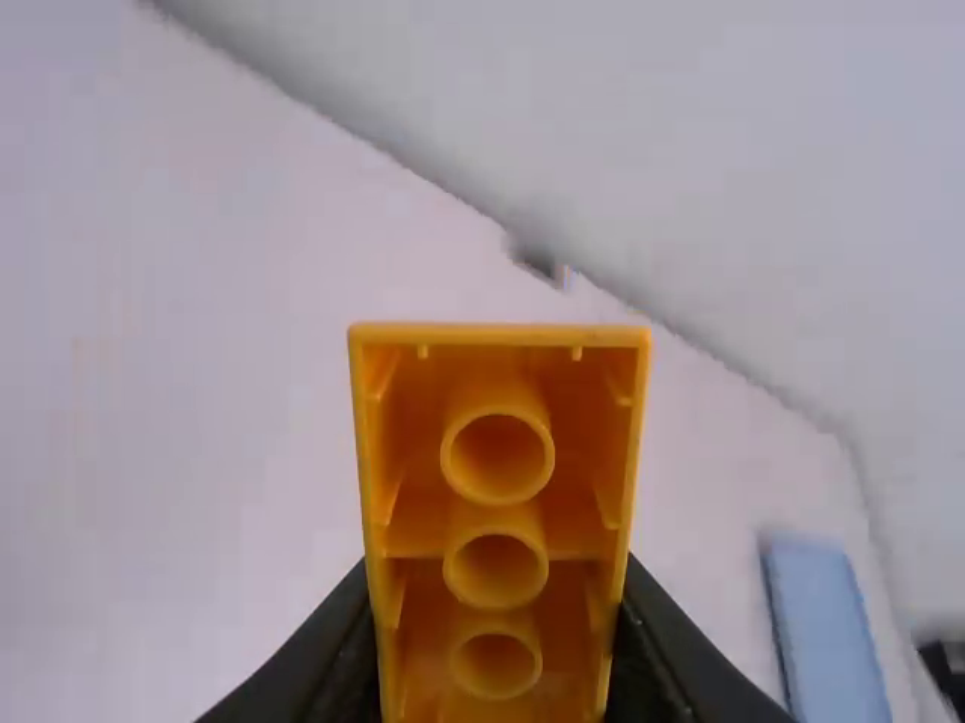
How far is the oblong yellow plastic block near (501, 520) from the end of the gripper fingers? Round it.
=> The gap is 3 centimeters.
